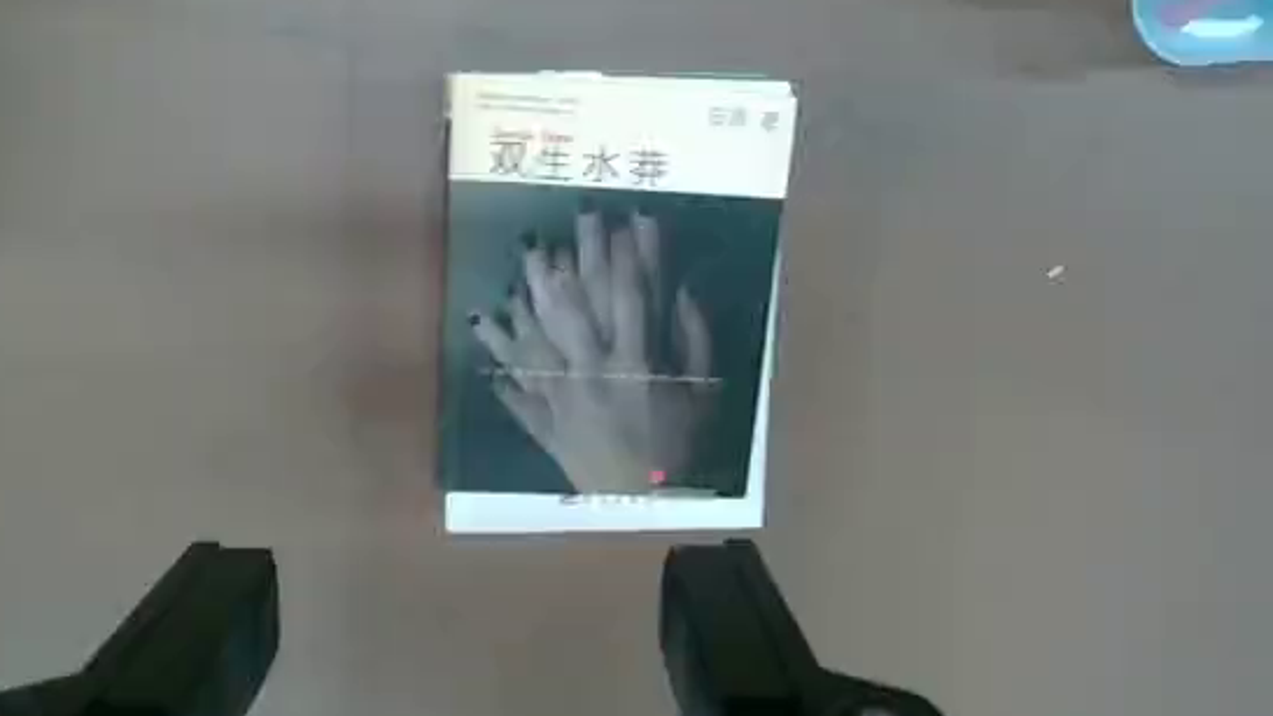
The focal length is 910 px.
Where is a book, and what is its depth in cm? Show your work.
Pixel: (616, 201)
Edge pixels: (609, 528), (623, 75)
Size in pixels = √((623 − 609)² + (528 − 75)²) = 453 px
True size ≈ 23.5 cm
Distance from the camera = focal length × true size ÷ size in pixels = 910 × 23.5 ÷ 453 = 47.2 cm
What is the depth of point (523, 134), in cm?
43.0
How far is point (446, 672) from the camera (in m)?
0.544
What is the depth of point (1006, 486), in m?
0.554
